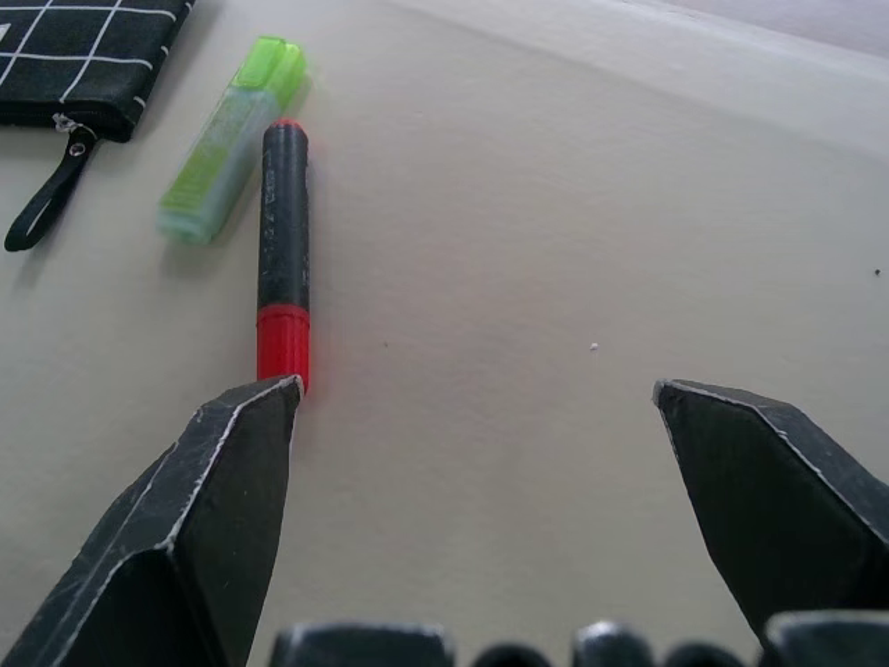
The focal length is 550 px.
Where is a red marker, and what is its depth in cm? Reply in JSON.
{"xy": [282, 302], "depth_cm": 17.6}
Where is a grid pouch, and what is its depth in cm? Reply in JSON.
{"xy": [81, 61], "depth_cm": 24.3}
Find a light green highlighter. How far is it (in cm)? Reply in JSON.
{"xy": [202, 195], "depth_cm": 20.2}
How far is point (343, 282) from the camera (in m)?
0.189
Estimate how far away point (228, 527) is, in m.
0.066
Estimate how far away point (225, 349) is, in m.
0.183
